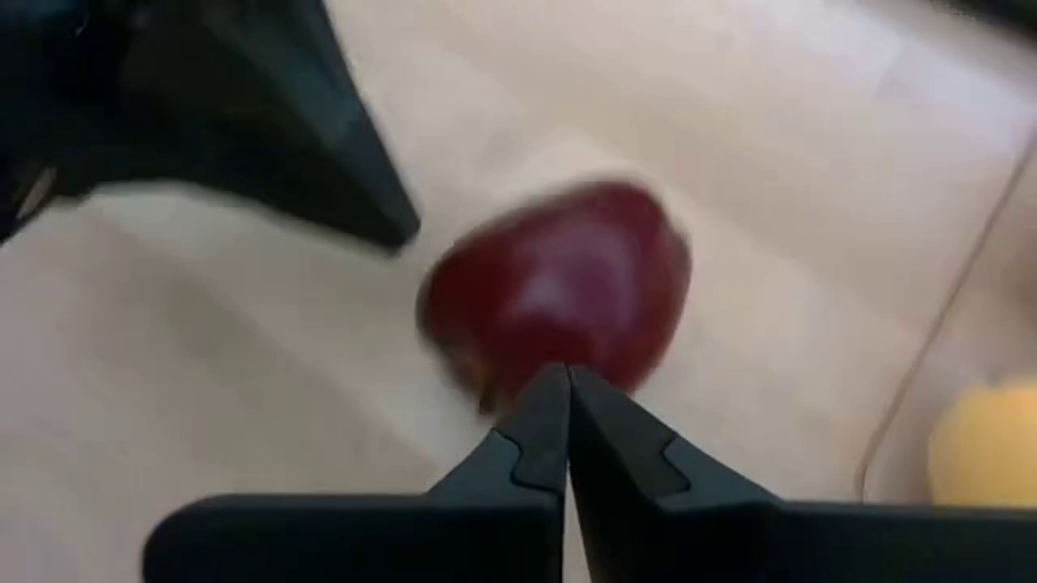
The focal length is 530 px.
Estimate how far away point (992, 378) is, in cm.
19.1
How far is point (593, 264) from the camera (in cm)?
14.1
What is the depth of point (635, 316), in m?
0.143
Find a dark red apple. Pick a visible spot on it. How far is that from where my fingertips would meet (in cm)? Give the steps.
Where the fingertips would meet: at (575, 383), depth ≈ 10.9 cm
Dark red apple: at (556, 289), depth ≈ 13.7 cm
Ahead = object depth - fingertip depth = 13.7 - 10.9 = 2.8 cm
Right of the fingertips ≈ -0.2 cm
Down from the fingertips ≈ -2.0 cm
Distance = sqrt(ahead^2 + right^2 + down^2) = sqrt(2.8^2 + (-0.2)^2 + (-2.0)^2) = 3.4 cm
